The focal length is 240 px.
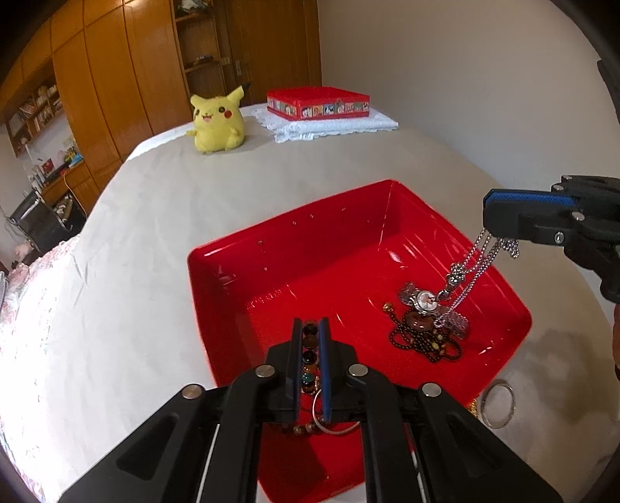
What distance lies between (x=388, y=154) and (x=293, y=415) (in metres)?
0.509

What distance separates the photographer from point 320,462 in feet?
0.473

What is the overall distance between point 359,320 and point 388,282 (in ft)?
0.191

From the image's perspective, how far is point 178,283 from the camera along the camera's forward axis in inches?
10.32

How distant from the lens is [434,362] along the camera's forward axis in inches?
7.52

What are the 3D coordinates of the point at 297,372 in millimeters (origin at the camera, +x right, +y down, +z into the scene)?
(-5, 40, 81)

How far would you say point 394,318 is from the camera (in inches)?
8.76

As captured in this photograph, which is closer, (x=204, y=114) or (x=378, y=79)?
(x=204, y=114)

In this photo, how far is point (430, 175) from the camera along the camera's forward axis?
397 mm

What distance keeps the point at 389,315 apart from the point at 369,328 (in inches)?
1.01

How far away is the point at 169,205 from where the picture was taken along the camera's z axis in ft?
1.224

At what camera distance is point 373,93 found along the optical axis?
4.603 ft

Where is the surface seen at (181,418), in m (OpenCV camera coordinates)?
(-0.037, 0.045, 0.051)

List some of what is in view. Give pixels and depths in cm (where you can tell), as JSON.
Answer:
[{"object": "silver bangle", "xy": [498, 402]}, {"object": "red tray", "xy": [295, 240], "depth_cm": 26.0}, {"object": "red tin", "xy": [318, 103], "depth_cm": 50.8}, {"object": "silver chain necklace", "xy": [469, 267]}, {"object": "watch", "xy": [426, 300], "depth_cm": 21.8}, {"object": "multicoloured bead bracelet", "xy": [309, 356]}]

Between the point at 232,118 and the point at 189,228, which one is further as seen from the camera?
the point at 232,118

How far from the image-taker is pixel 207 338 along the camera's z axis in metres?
0.158

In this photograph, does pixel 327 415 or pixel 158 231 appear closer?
pixel 327 415

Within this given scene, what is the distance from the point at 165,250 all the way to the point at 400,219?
32.7 centimetres
